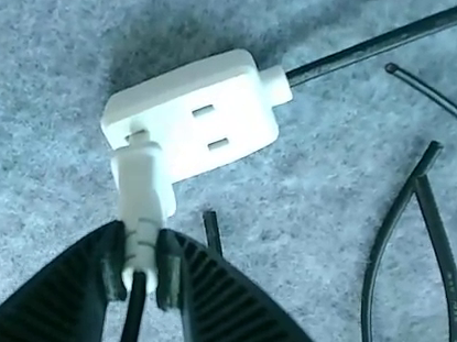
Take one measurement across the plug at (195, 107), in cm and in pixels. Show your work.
Physical span ≈ 3.2 cm
Edges: (179, 67), (219, 166)
Span in pixels = sqrt((219 - 179)^2 + (166 - 67)^2) = 107 px
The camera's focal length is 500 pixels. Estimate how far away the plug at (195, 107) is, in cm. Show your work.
Depth = focal length * physical span / span in pixels = 500 * 3.2 / 107 = 15.0 cm
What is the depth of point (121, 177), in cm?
13.3
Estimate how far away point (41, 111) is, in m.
0.160
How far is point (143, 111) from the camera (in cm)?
14.1
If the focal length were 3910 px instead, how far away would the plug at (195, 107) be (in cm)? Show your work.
Depth = focal length * physical span / span in pixels = 3910 * 3.2 / 107 = 116.9 cm
